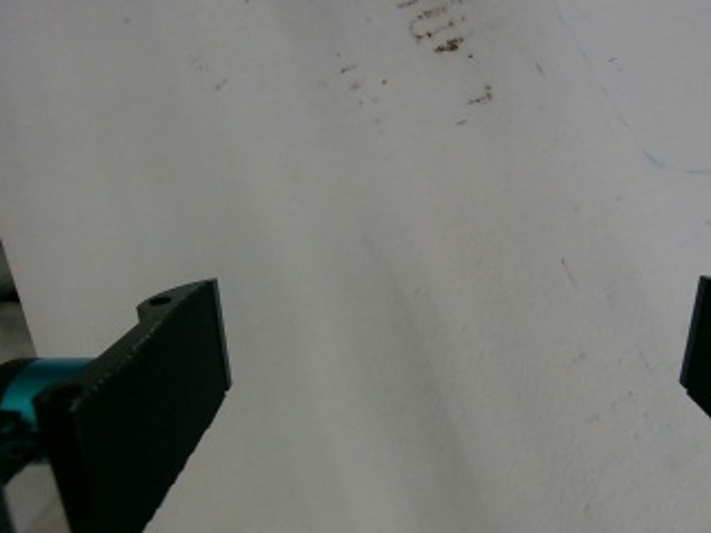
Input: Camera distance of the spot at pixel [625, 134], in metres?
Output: Measured from the camera, the spot at pixel [625, 134] is 0.231 metres away.
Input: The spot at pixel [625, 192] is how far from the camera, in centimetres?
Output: Relative to the camera, the spot at pixel [625, 192] sits at a depth of 22.5 centimetres.
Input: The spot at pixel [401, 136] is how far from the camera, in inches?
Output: From the lens, the spot at pixel [401, 136] is about 9.4 inches away.
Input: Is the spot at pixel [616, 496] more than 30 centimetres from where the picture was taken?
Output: No.
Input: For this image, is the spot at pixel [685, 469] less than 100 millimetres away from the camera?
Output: No.
